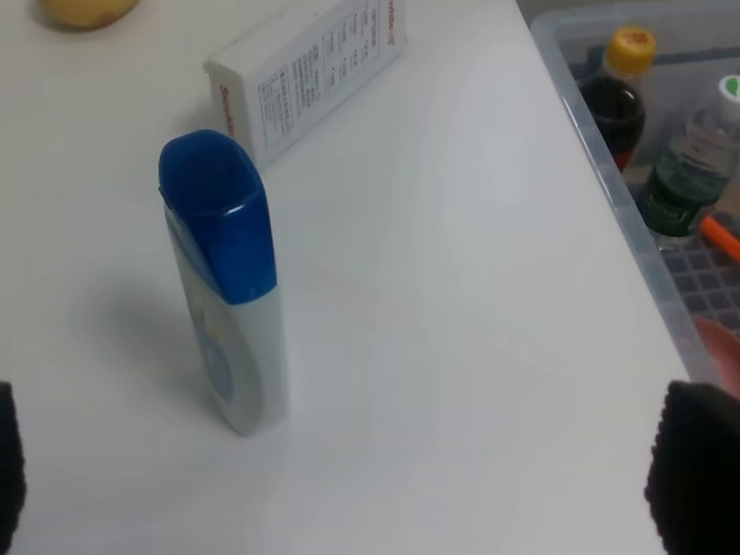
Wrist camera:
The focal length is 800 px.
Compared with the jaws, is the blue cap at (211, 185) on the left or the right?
For the blue cap at (211, 185), it's left.
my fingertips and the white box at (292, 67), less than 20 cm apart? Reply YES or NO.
NO
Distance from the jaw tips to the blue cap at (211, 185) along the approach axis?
The blue cap at (211, 185): 16.1 cm.
